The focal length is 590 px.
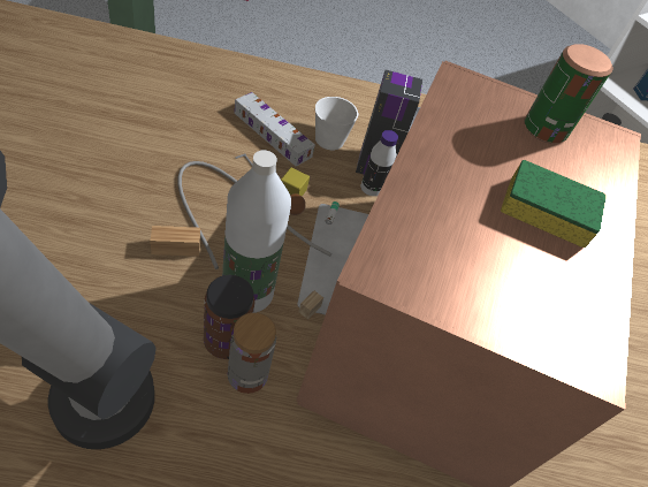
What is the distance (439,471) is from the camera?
856mm

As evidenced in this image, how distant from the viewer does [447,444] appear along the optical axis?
78.9 centimetres

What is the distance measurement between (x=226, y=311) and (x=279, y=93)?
671 millimetres

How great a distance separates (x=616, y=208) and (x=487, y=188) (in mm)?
175

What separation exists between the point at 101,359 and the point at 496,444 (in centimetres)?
48.8

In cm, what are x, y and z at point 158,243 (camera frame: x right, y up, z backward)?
(-27.7, 0.0, -97.3)

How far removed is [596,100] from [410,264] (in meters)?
1.790

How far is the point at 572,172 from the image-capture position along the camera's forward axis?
2.636ft

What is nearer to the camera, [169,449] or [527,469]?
[527,469]

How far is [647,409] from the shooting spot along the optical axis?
3.219 feet

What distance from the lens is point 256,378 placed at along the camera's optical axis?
0.832 m

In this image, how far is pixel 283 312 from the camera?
972 mm

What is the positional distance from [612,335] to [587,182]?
0.239 m

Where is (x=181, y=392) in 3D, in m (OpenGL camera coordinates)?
(-0.210, -0.218, -0.860)

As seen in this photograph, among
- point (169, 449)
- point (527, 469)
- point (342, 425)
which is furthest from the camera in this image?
point (342, 425)

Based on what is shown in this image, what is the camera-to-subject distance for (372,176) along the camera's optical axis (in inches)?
44.53

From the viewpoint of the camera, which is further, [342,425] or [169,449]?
[342,425]

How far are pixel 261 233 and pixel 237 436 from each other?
295 mm

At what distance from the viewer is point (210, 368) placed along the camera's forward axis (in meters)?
0.889

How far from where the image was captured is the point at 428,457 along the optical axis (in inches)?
32.95

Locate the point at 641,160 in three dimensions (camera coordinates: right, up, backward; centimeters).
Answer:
(74.5, 19.5, -139.0)

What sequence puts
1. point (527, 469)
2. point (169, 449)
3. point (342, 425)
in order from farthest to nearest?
point (342, 425)
point (169, 449)
point (527, 469)
